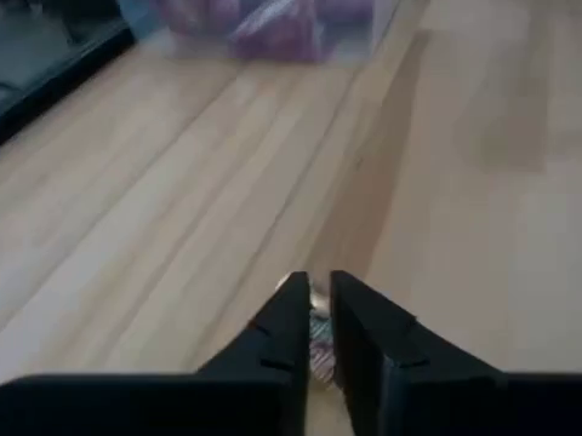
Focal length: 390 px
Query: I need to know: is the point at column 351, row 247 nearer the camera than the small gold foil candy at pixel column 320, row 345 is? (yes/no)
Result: No.
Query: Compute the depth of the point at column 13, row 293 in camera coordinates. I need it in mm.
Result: About 185 millimeters.
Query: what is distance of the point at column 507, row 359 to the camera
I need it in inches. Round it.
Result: About 6 inches from the camera.
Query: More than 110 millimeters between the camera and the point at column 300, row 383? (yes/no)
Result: No.
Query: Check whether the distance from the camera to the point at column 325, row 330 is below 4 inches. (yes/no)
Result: No.
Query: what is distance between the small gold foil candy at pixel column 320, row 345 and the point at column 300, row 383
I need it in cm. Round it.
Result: About 9 centimeters.
